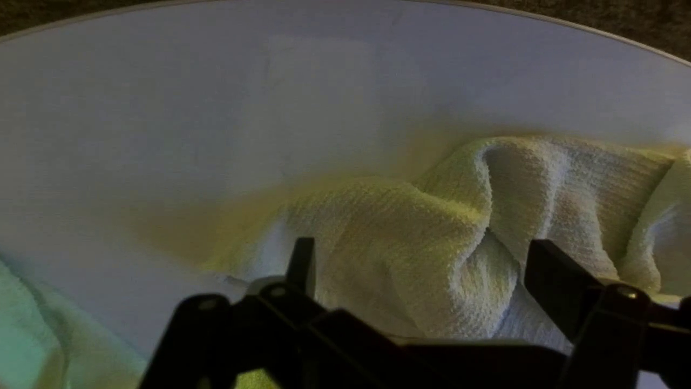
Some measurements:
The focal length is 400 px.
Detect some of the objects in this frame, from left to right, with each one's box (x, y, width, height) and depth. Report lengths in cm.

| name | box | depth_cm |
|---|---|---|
| light green cloth | [0, 263, 146, 126] | 27.7 |
| yellow towel | [206, 136, 485, 214] | 23.5 |

